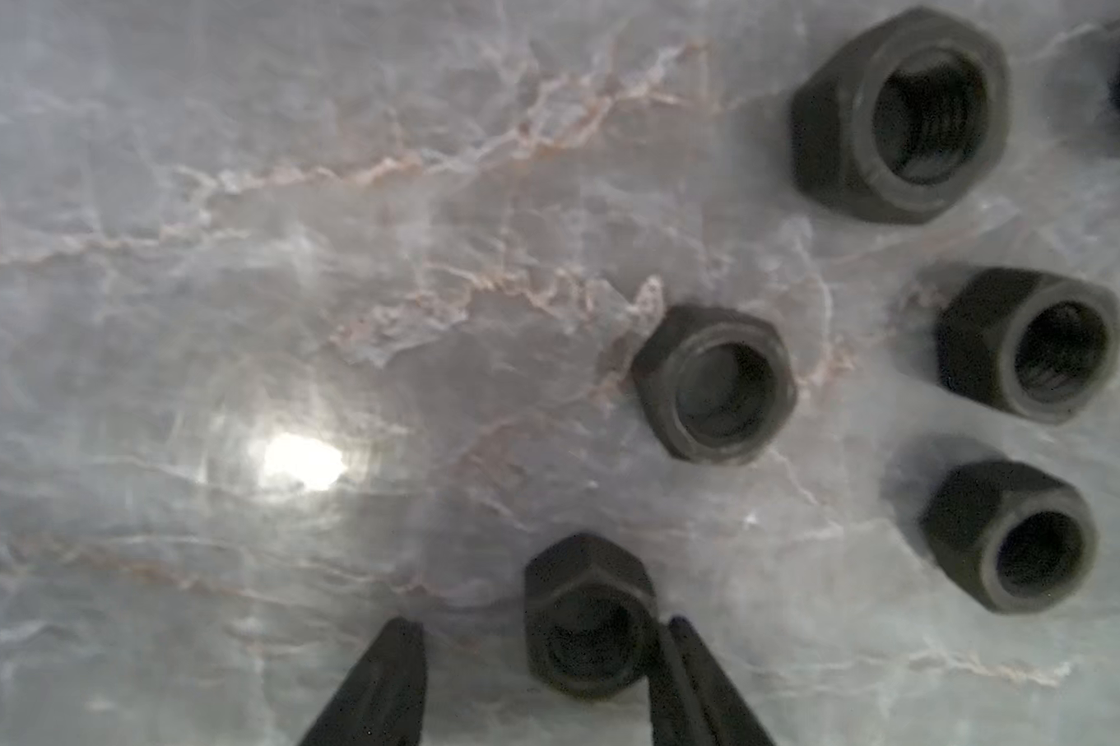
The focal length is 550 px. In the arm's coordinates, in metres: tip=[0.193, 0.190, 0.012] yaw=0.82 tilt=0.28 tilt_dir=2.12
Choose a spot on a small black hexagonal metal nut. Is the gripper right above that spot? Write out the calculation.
Small black hexagonal metal nut: pixel (590, 611)
Where the gripper would land: (532, 657)
Error right in the image ≈ 0.010 m
Error up in the image ≈ 0.008 m
Image right, in the arm's axes = (cos(yaw), sin(yaw)) = (cos(0.82), sin(0.82)) = (0.682, 0.731)
Image up, in the arm's axes = (-sin(yaw), cos(yaw)) = (-0.731, 0.682)
Move = error right · image right + error up · image up = 0.010 · (0.682, 0.731) + 0.008 · (-0.731, 0.682) = (0.001, 0.013) m
New position = tip + move = (0.193, 0.190) + (0.001, 0.013) = (0.194, 0.203) m
Length of the move = √(0.001² + 0.013²) = 0.013 m
Lined up (within 0.02 m)? 0.013 < 0.02, so yes
